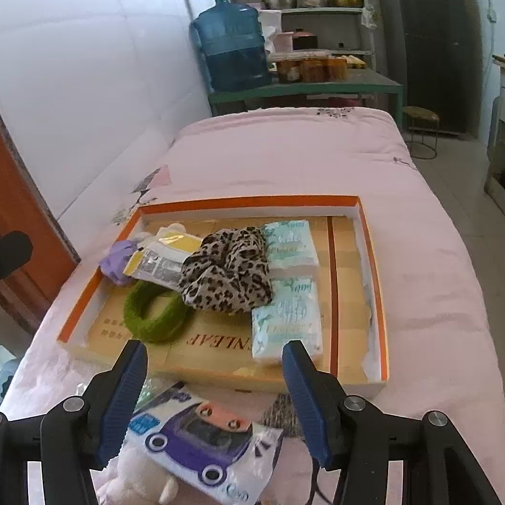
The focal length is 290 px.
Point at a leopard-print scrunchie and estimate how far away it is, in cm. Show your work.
Pixel: (227, 272)
Edges: (180, 275), (269, 268)
Size in pixels = √((269 − 180)² + (275 − 268)²) = 89 px
True size ≈ 7.8 cm
Distance from the camera = focal length × true size ÷ size in pixels = 290 × 7.8 ÷ 89 = 25.4 cm
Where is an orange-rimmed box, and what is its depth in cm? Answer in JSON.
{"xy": [374, 286], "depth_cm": 23.5}
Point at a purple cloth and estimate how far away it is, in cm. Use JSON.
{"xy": [117, 258], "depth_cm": 31.0}
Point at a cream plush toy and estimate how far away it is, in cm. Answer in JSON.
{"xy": [136, 477], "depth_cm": 15.3}
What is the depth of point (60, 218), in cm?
38.6
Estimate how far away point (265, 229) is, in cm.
30.8
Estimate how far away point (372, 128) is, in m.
0.51
